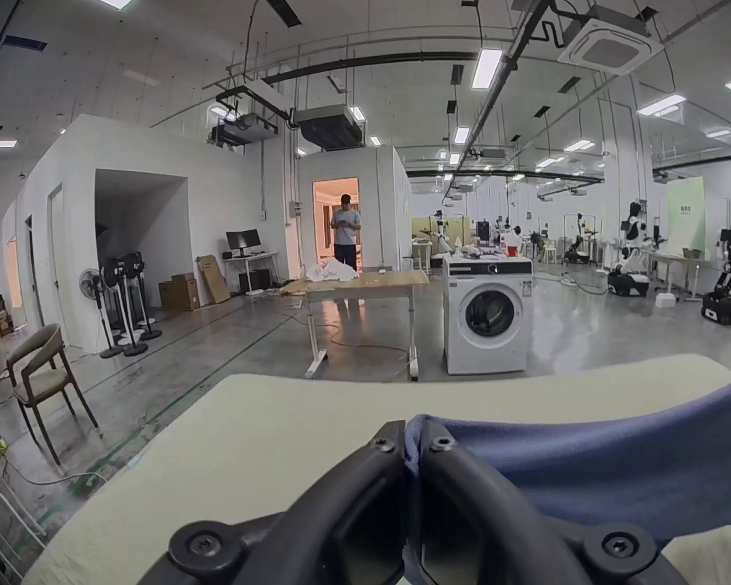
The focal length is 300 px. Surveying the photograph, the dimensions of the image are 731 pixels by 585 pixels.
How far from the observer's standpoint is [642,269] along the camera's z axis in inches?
138.73

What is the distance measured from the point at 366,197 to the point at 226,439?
6.564 meters

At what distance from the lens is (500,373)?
6.360 feet

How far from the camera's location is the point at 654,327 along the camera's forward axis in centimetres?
221.0

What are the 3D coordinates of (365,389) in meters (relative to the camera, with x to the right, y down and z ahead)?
(-0.005, 0.312, 0.915)

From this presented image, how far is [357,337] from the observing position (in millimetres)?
3002

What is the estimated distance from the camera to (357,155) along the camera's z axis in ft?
21.356

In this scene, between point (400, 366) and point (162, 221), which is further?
point (162, 221)

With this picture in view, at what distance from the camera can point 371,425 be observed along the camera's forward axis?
730 mm

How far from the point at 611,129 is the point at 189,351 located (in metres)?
8.940

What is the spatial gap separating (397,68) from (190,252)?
6.204m

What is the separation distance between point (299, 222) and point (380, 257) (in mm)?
2177

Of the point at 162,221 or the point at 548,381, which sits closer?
the point at 548,381

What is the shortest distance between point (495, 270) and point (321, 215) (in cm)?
623.5

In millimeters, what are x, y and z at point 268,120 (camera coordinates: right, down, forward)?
(-2249, -3727, 5595)

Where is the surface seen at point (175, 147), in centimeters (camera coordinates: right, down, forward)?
(-339.3, -246.4, 410.9)

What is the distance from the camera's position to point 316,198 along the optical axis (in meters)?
7.158

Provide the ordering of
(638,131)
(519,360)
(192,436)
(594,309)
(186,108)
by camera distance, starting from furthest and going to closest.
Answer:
(186,108), (638,131), (594,309), (519,360), (192,436)

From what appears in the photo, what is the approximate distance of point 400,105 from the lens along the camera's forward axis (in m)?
7.856

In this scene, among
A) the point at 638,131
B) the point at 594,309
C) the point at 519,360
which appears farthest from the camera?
the point at 638,131

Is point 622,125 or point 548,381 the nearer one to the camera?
point 548,381

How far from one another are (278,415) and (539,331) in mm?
2755

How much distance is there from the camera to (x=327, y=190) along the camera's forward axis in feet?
23.383
